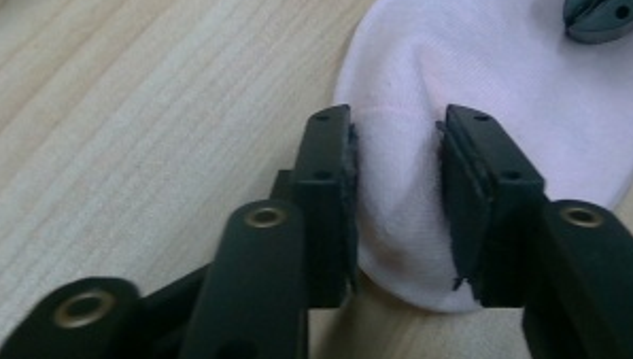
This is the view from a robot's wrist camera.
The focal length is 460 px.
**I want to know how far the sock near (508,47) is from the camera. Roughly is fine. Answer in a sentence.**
The sock near (508,47) has a depth from the camera of 12 centimetres.

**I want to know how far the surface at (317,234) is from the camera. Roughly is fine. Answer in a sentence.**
The surface at (317,234) has a depth from the camera of 8 centimetres.

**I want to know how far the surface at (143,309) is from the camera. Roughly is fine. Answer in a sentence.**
The surface at (143,309) has a depth from the camera of 6 centimetres.

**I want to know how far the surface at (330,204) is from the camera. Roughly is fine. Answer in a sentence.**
The surface at (330,204) has a depth from the camera of 7 centimetres.

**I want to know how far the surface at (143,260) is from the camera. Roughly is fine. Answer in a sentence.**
The surface at (143,260) has a depth from the camera of 10 centimetres.

